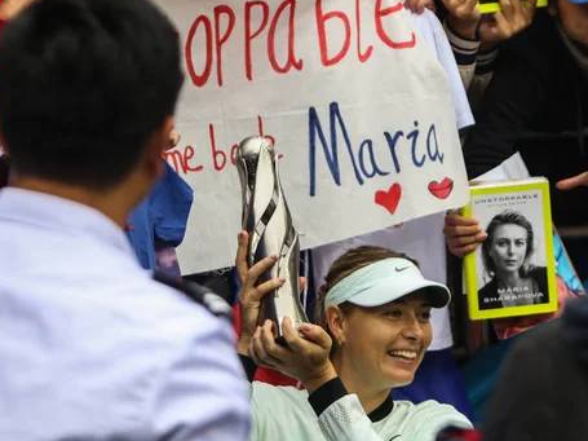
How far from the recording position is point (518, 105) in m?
8.17

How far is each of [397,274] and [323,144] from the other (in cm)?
86

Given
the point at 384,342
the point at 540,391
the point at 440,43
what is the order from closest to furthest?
1. the point at 540,391
2. the point at 384,342
3. the point at 440,43

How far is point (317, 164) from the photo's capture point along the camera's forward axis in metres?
7.14

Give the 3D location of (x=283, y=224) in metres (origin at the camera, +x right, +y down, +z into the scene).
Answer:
(-0.02, 0.01, 5.47)

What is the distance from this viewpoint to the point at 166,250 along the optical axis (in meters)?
6.33

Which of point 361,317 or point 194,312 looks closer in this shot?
point 194,312

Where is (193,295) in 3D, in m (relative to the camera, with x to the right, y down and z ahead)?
(-0.12, 0.09, 3.20)

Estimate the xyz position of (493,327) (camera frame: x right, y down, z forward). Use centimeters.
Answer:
(59, 32, 794)

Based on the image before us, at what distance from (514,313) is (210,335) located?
4.49 metres

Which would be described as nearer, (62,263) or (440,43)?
(62,263)

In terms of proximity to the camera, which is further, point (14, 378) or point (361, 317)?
point (361, 317)

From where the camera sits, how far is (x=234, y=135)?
7.04 m

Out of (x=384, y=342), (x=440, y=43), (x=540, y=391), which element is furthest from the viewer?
(x=440, y=43)

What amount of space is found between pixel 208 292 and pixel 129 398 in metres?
0.46

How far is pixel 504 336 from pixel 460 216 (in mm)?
484

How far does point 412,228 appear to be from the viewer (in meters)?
7.62

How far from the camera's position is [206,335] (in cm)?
291

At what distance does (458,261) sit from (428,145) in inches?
24.3

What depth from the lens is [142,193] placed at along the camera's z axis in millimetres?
3196

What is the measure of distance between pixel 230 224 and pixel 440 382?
0.91 metres

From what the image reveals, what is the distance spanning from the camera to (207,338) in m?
2.92

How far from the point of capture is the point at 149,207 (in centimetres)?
614
